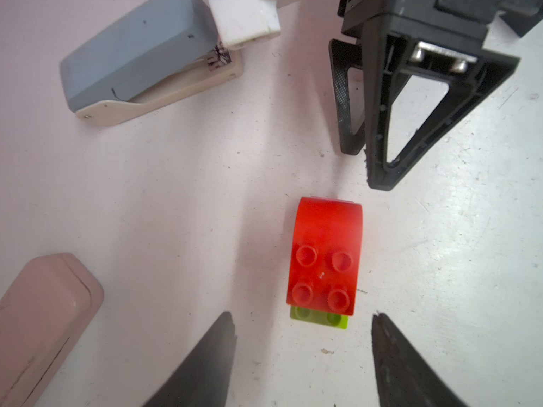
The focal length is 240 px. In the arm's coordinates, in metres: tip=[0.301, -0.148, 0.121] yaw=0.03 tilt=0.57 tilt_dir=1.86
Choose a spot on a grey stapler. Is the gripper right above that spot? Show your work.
Grey stapler: at (137, 53)
Where the gripper would land: (305, 311)
Offset right in the image ≈ -0.125 m
Offset up in the image ≈ 0.151 m
Image right, in the arm's axes = (cos(yaw), sin(yaw)) = (cos(0.03), sin(0.03)) = (1.000, 0.030)
Image up, in the arm's axes = (-sin(yaw), cos(yaw)) = (-0.030, 1.000)
Move = offset right · image right + offset up · image up = -0.125 · (1.000, 0.030) + 0.151 · (-0.030, 1.000) = (-0.130, 0.147) m
Goal = tip + move = (0.301, -0.148) + (-0.130, 0.147) = (0.171, -0.001) m
Length of the move = √((-0.130)² + 0.147²) = 0.196 m
Lined up (within 0.02 m)? 0.196 ≥ 0.02, so no
